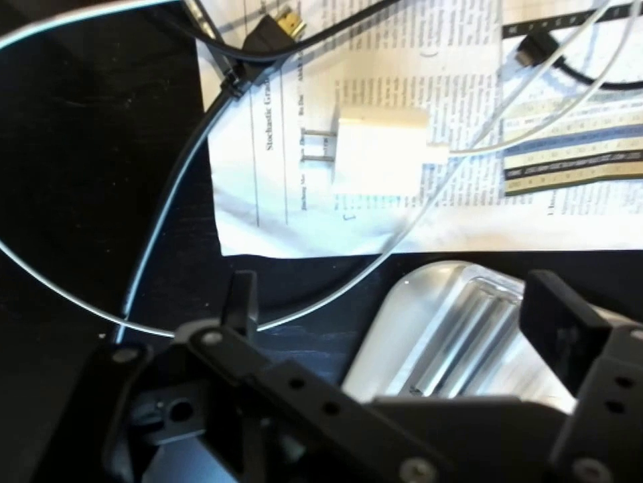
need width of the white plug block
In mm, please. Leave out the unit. 61
